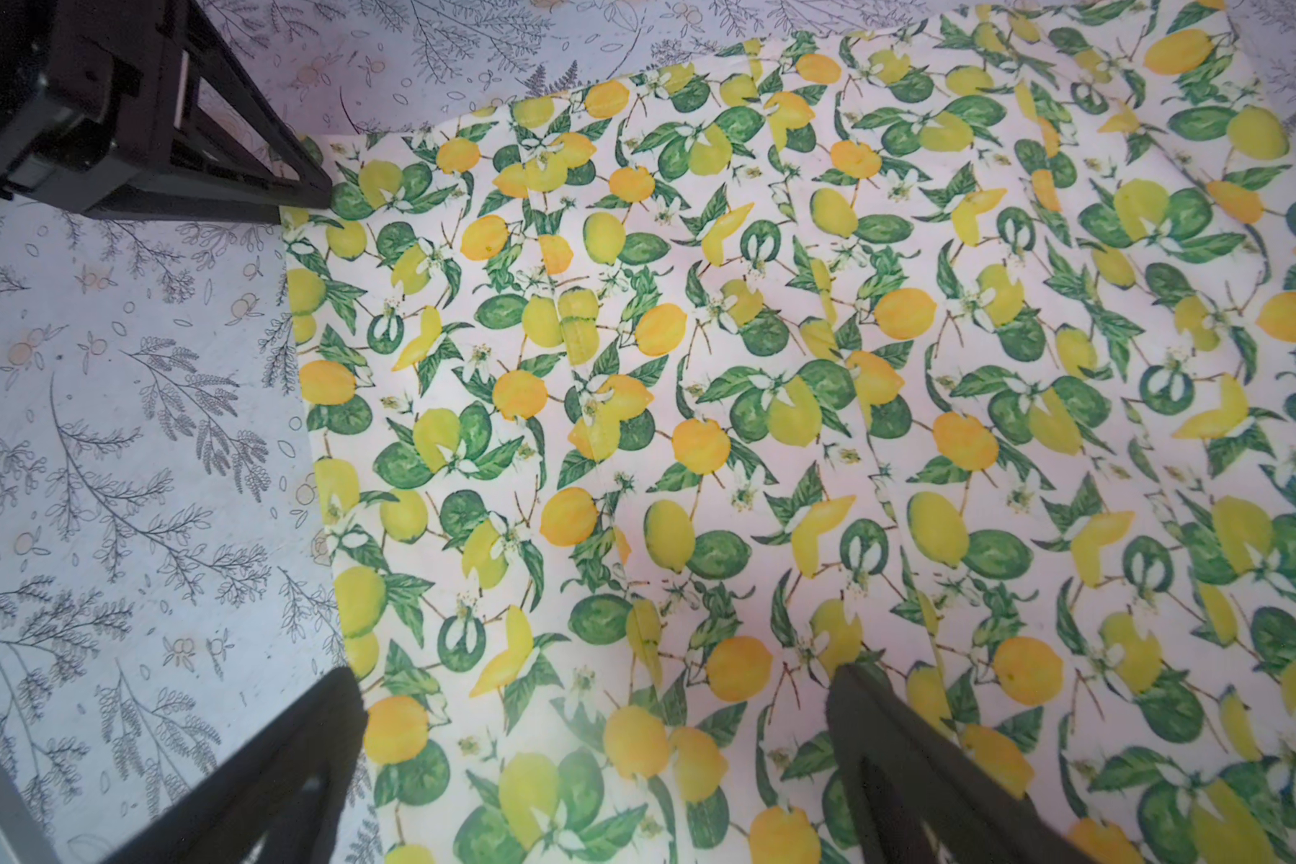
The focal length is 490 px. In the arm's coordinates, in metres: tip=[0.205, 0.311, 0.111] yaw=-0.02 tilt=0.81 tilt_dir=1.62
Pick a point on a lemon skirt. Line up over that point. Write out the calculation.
Lemon skirt: at (736, 375)
Spot straight below the gripper: (608, 650)
Error right in the picture ≈ 0.059 m
Error up in the picture ≈ 0.105 m
Picture right, in the arm's axes = (cos(yaw), sin(yaw)) = (cos(-0.02), sin(-0.02)) = (1.000, -0.020)
Picture up, in the arm's axes = (-sin(yaw), cos(yaw)) = (0.020, 1.000)
Move = error right · picture right + error up · picture up = 0.059 · (1.000, -0.020) + 0.105 · (0.020, 1.000) = (0.061, 0.104) m
Target = tip + move = (0.205, 0.311) + (0.061, 0.104) = (0.266, 0.415) m
Length of the move = √(0.061² + 0.104²) = 0.121 m
Lined up before moving (within 0.02 m)? 0.121 ≥ 0.02, so no
